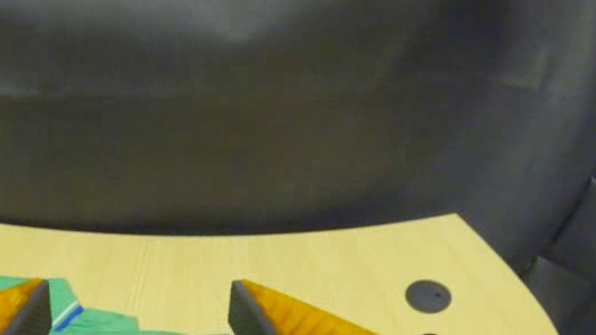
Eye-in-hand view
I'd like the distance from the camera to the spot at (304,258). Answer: The spot at (304,258) appears at a camera distance of 15.8 in.
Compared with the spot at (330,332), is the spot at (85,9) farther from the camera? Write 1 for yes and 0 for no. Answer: 1
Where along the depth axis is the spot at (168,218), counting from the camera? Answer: Along the camera's viewing axis, the spot at (168,218) is 15.9 in out.
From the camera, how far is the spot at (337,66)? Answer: The distance between the lens and the spot at (337,66) is 14.5 in.
